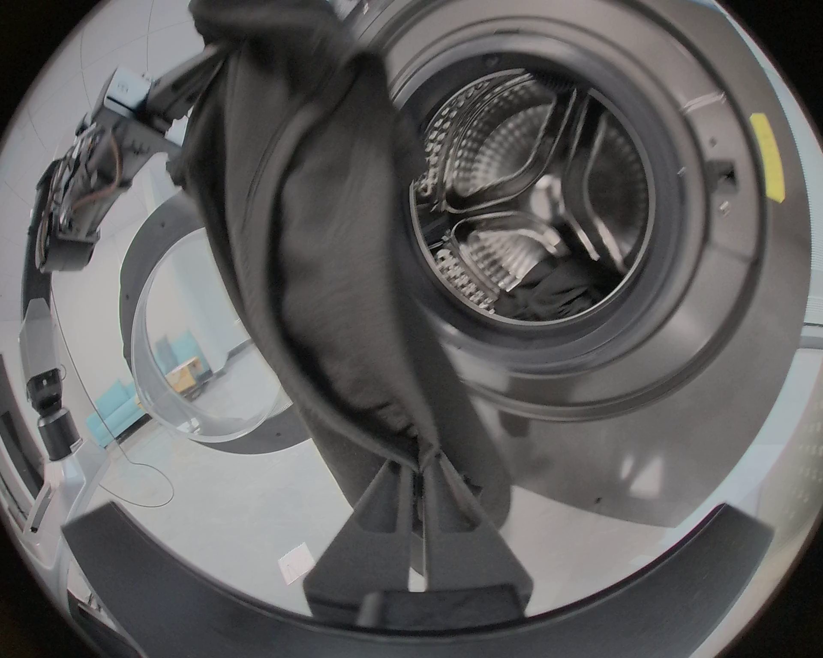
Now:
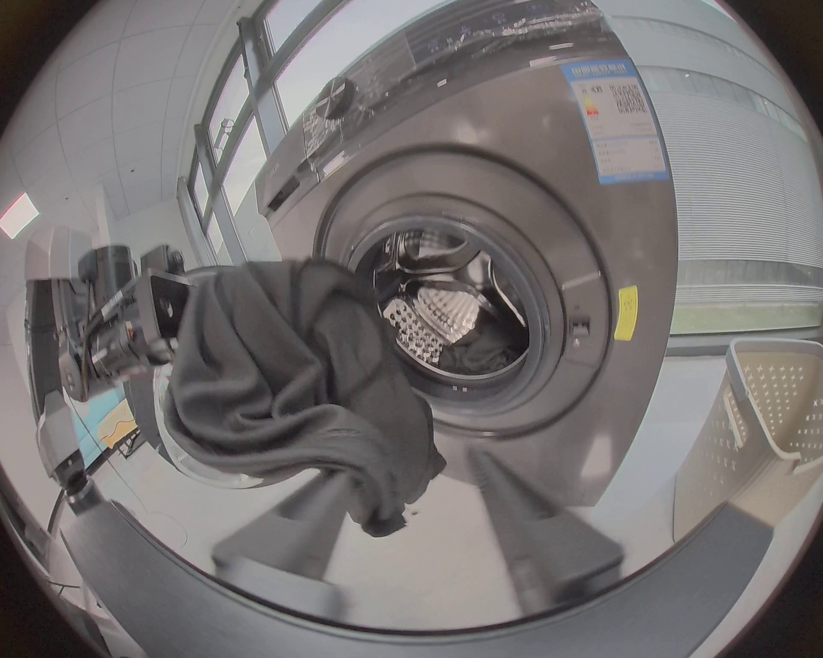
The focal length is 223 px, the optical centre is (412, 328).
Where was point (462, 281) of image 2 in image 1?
[523, 213]
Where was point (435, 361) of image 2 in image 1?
[487, 311]
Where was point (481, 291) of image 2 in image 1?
[547, 224]
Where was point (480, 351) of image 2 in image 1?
[553, 291]
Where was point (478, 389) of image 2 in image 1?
[556, 336]
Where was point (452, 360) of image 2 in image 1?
[512, 307]
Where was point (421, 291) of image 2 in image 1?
[470, 236]
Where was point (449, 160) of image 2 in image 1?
out of view
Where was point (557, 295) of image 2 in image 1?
[682, 126]
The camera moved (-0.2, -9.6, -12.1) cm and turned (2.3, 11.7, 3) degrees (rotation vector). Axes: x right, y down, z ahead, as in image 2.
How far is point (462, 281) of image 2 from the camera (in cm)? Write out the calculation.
Match in image 1: (523, 213)
Lens distortion: too large to triangulate
Estimated depth ≈ 55.2 cm
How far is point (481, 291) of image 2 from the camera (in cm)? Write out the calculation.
Match in image 1: (547, 224)
Lens distortion: too large to triangulate
Estimated depth ≈ 53.0 cm
